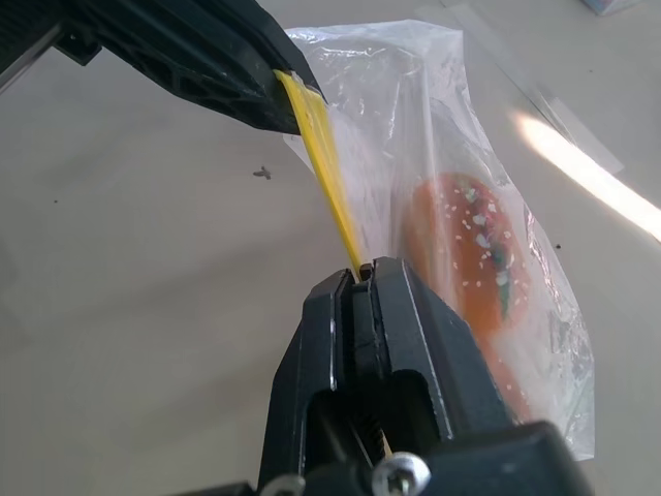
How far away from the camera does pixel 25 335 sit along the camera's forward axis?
147mm

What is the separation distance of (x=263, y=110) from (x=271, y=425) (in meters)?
0.091

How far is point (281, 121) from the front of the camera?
126 millimetres

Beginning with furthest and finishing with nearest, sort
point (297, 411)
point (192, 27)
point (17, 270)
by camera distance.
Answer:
point (17, 270)
point (192, 27)
point (297, 411)

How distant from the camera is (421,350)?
0.203 ft

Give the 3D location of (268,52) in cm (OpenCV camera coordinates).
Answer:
(-1.6, -5.5, 11.3)

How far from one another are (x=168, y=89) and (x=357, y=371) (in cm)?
10.1

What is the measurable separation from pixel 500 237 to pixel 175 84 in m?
0.121

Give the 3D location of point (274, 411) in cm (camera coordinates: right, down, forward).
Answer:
(-0.8, 2.5, 6.3)

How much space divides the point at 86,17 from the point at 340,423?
0.371 feet

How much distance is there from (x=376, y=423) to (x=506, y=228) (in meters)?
0.112

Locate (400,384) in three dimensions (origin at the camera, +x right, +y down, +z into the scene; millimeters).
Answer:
(11, 21, 61)

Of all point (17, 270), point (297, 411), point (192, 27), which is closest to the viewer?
point (297, 411)

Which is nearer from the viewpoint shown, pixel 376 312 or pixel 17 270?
pixel 376 312

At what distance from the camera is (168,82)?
0.385 feet

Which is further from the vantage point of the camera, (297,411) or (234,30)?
(234,30)

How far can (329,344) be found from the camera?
0.224 ft

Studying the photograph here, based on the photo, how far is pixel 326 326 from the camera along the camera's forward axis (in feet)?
0.235

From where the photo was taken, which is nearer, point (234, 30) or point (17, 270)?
point (234, 30)

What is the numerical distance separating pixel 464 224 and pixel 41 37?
0.455 ft

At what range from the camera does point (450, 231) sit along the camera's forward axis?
0.473ft

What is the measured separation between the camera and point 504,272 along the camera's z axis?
143mm

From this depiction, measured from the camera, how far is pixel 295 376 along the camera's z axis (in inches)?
2.58
